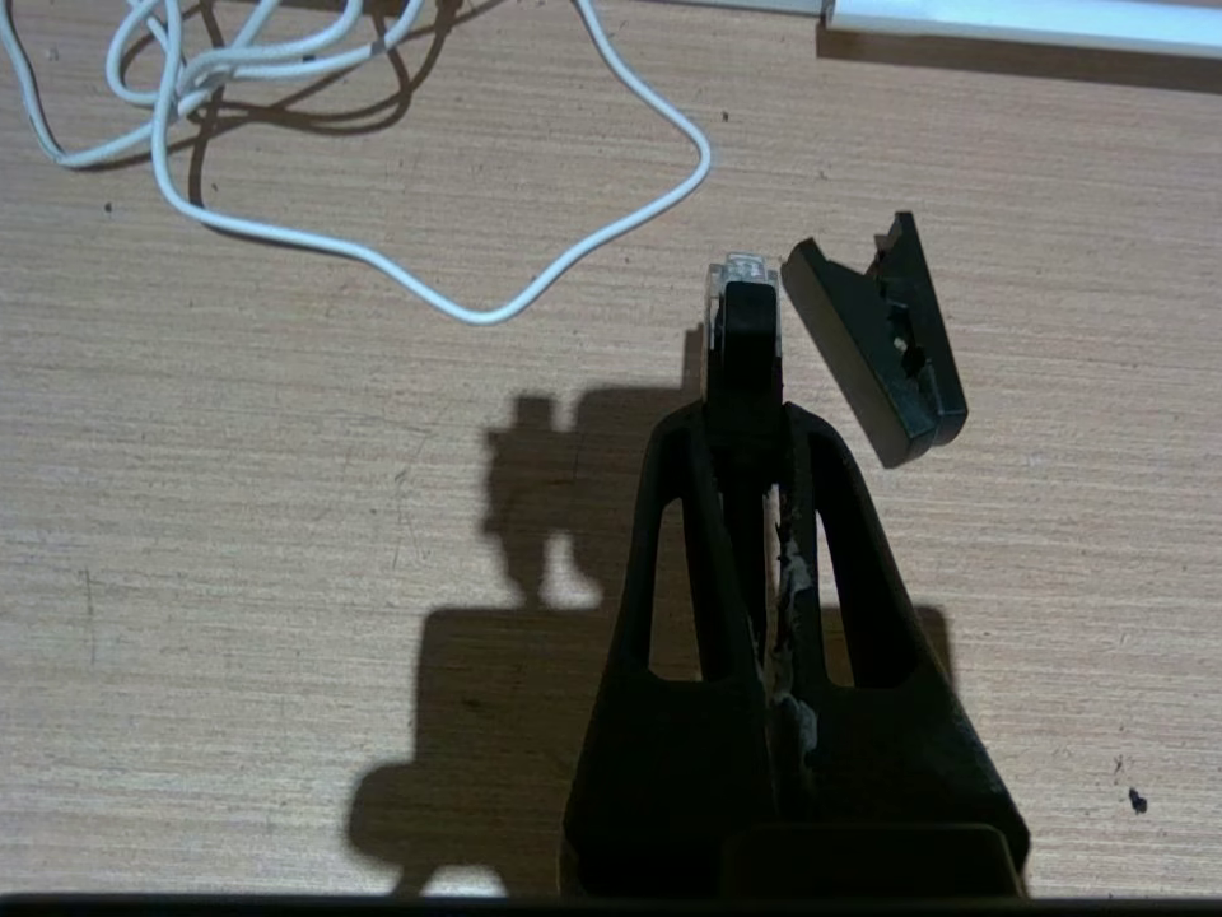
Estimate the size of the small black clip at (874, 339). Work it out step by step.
Actual size ≈ 4.5 cm
Edge pixels: (854, 271), (910, 460)
Apparent size = √((910 − 854)² + (460 − 271)²) = 197 px
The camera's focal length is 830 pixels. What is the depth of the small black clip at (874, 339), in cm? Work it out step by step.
Distance from the camera = focal length × actual size ÷ apparent size = 830 × 4.5 ÷ 197 = 19.0 cm
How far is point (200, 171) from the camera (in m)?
0.208
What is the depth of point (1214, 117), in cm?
23.9
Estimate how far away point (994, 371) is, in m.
0.208
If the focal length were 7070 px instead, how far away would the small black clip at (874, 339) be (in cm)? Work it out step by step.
Distance from the camera = focal length × actual size ÷ apparent size = 7070 × 4.5 ÷ 197 = 161.5 cm
